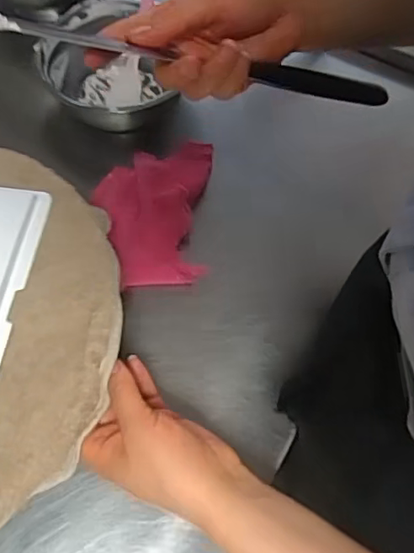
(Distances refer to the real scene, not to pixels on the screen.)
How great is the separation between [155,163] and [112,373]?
0.880 feet

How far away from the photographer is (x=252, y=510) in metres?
0.34

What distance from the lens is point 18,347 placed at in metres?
0.39

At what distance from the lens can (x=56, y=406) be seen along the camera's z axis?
36.6 cm

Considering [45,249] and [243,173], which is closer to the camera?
[45,249]

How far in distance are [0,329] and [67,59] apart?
1.257 feet

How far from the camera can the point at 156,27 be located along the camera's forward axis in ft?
1.00

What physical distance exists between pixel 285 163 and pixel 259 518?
0.38 meters

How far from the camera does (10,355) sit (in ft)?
1.26

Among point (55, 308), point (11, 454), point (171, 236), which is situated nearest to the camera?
point (11, 454)

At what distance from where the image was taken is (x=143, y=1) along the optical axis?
664mm

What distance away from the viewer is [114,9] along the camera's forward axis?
64.7cm

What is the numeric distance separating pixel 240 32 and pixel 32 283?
22.3cm

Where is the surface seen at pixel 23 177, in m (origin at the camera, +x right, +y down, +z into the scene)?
(-0.149, -0.080, 0.452)

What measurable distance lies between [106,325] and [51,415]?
2.47 inches

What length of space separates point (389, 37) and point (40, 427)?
1.078 ft

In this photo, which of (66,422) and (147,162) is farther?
(147,162)

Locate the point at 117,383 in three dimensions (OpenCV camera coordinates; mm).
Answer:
(-56, 65, 371)

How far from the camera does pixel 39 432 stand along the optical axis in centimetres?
35.9

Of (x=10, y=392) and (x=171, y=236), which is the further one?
(x=171, y=236)

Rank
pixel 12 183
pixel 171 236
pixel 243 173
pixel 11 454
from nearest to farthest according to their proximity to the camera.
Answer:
pixel 11 454
pixel 12 183
pixel 171 236
pixel 243 173

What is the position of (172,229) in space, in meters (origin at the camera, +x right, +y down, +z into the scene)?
(-0.034, -0.046, 0.561)

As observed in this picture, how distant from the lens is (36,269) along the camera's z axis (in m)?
0.41
